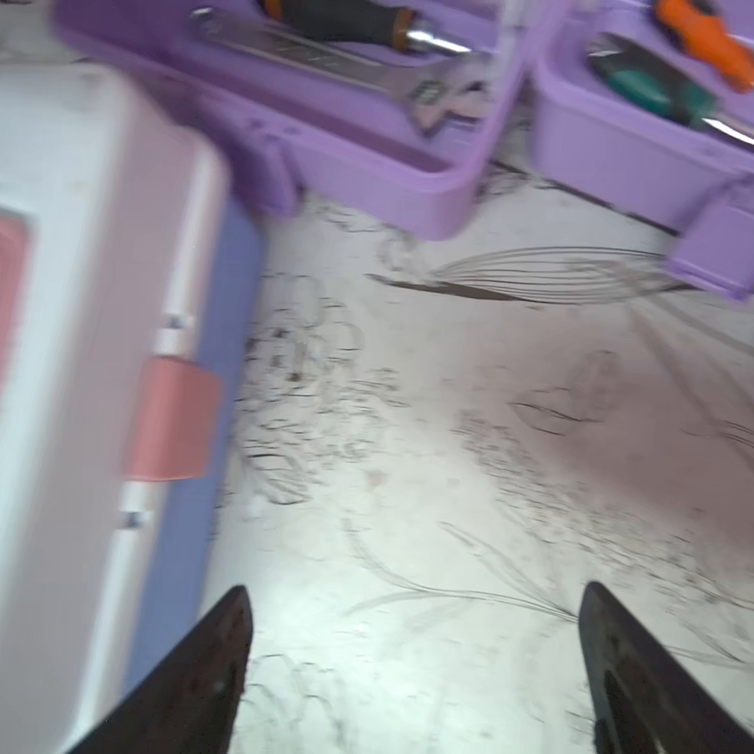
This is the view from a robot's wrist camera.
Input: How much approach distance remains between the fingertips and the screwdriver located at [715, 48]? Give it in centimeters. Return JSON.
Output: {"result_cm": 25.9}
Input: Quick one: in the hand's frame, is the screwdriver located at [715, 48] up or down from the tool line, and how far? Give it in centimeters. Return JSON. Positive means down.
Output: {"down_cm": -13.7}
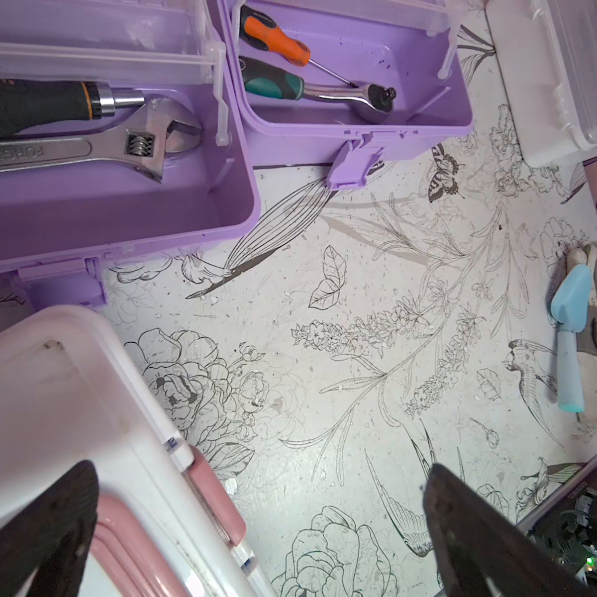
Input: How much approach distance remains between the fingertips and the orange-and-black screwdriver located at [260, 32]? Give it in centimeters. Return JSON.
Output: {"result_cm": 32.5}
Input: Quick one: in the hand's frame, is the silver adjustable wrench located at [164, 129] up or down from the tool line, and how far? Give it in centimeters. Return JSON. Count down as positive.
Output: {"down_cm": -7.6}
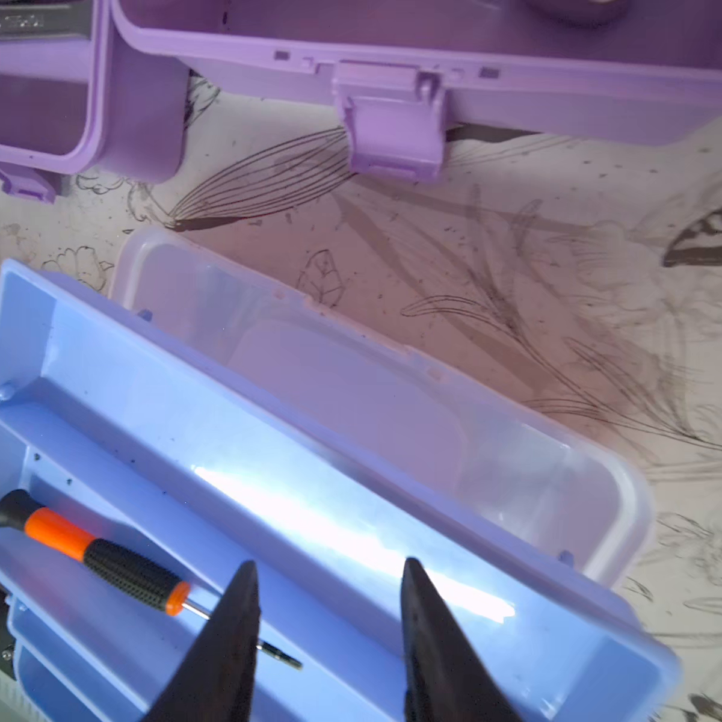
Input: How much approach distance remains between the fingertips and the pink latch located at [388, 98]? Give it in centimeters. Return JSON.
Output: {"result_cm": 13.0}
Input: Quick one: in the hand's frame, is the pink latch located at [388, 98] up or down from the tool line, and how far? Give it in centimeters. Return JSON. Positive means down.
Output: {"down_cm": -10.1}
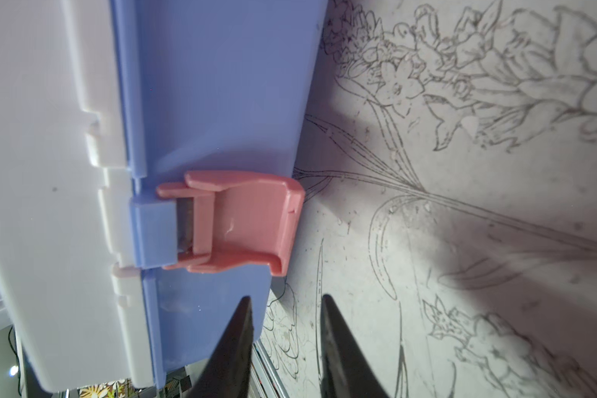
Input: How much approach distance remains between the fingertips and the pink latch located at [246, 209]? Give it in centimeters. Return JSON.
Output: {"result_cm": 2.9}
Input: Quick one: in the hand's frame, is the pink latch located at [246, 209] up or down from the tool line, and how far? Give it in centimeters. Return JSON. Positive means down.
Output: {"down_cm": -2.1}
